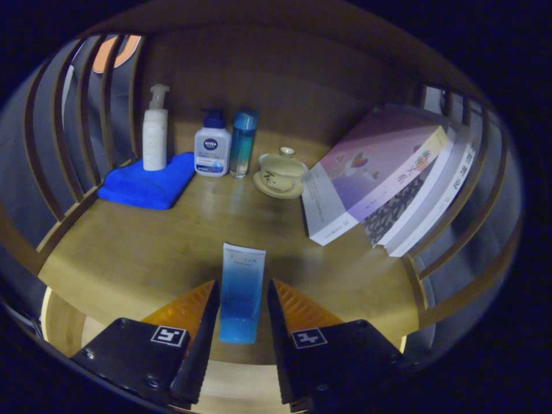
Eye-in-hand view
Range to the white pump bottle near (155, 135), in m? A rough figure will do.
around 0.24 metres
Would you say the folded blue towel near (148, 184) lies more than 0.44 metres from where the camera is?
no
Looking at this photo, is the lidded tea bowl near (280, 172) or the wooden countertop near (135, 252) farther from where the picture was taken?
the lidded tea bowl
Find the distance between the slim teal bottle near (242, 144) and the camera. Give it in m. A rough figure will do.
around 0.29 metres
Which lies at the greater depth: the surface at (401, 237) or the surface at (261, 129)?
the surface at (261, 129)
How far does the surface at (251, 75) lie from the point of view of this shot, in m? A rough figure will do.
around 0.23 metres
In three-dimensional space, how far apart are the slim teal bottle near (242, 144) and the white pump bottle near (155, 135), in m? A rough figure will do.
around 0.16 metres
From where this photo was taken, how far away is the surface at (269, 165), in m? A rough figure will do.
around 0.28 metres
